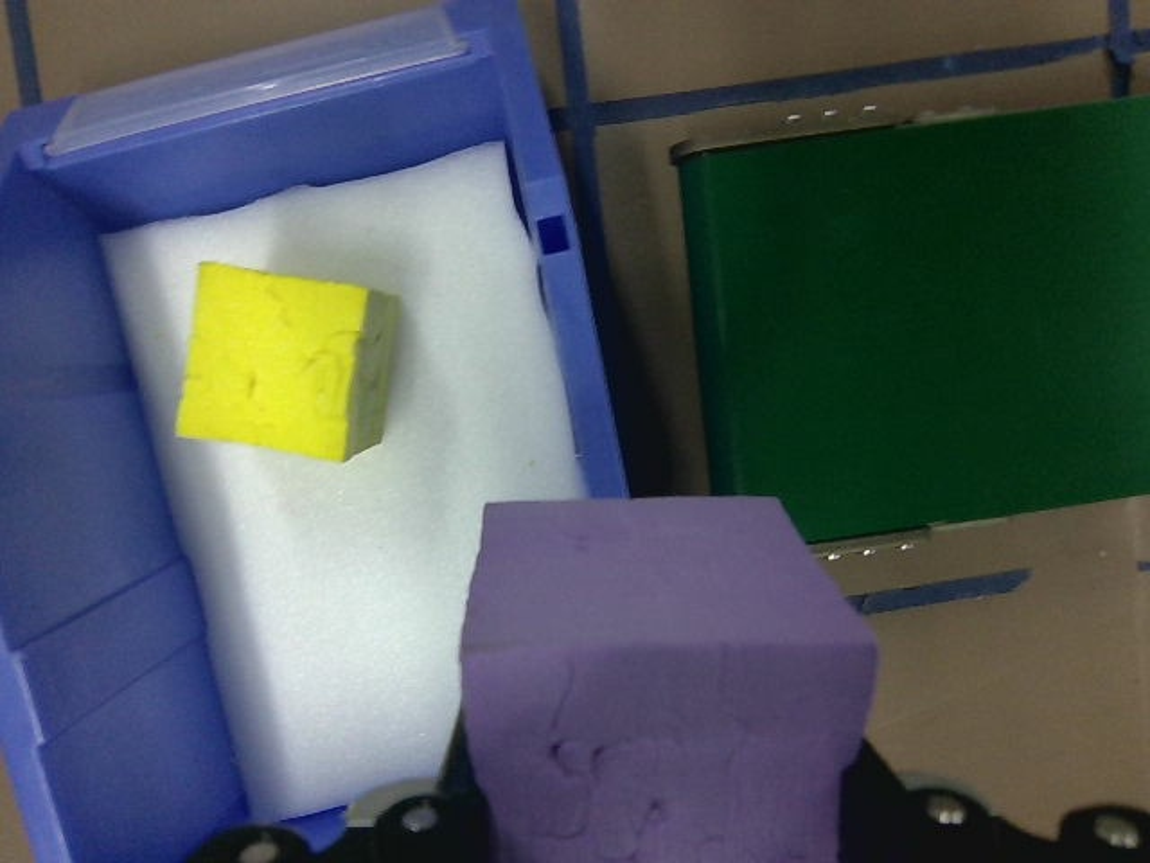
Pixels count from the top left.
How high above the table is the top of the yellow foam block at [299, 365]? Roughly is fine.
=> ~94 mm
